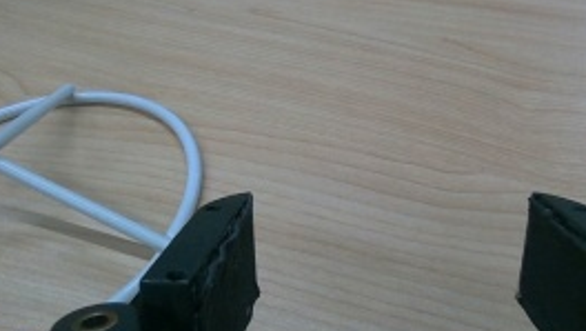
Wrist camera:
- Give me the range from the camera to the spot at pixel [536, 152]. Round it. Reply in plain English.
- Along the camera's viewing axis, the spot at pixel [536, 152] is 7 in out.
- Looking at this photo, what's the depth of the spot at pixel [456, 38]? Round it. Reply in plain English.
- The camera sees the spot at pixel [456, 38] at a depth of 10 in.
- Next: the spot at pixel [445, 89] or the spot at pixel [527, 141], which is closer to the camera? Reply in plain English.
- Of the spot at pixel [445, 89] and the spot at pixel [527, 141], the camera is closer to the spot at pixel [527, 141].
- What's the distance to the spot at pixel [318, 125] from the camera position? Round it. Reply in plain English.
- Relative to the camera, the spot at pixel [318, 125] sits at a depth of 8 in.
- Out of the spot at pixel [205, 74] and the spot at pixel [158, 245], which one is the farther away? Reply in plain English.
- Given the spot at pixel [205, 74] and the spot at pixel [158, 245], the farther one from the lens is the spot at pixel [205, 74].
